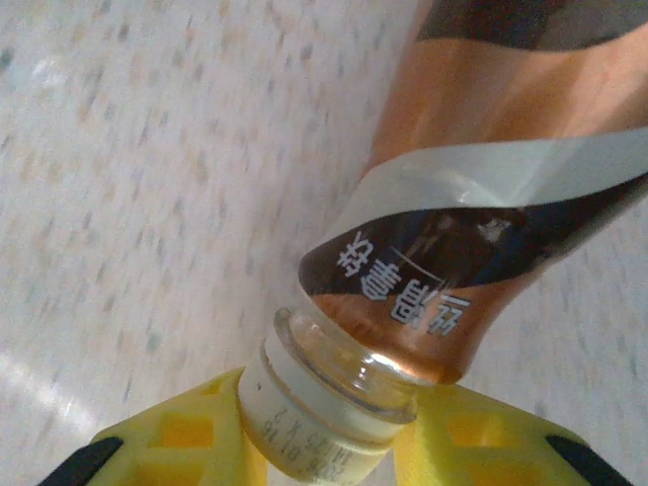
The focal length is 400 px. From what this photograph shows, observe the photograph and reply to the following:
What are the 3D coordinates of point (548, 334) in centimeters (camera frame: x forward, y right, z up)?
(11.0, 6.3, -2.5)

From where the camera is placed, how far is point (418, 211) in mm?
64

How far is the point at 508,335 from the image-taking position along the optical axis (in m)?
0.110

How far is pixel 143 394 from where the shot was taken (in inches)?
4.18

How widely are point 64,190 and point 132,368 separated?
4.9 cm

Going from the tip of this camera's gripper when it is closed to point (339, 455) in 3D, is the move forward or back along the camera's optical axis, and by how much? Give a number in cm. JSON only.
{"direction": "back", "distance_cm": 2.5}

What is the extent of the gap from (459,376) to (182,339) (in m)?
0.071

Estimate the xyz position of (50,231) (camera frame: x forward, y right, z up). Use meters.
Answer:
(0.101, -0.071, 0.004)

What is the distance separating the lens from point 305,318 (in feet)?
0.235

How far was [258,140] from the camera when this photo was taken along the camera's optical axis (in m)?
0.102

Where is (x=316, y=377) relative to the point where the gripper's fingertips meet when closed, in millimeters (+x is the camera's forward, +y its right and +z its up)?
(-27, -3, 13)

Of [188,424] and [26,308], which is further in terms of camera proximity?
[26,308]

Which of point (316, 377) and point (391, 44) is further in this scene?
point (391, 44)

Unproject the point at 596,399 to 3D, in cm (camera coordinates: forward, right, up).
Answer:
(11.3, 7.8, -4.4)

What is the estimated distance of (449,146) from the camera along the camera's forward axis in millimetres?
63

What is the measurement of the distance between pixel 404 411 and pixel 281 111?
7.6 cm

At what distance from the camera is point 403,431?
64mm

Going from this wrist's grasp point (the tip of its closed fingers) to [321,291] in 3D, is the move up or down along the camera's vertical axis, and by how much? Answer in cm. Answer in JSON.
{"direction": "up", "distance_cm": 2.7}

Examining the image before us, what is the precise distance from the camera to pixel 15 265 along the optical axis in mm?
102

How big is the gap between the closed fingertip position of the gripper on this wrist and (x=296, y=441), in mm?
26

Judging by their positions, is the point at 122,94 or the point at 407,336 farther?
the point at 122,94

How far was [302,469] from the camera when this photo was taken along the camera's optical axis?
6.9 centimetres

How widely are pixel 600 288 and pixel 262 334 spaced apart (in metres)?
0.095
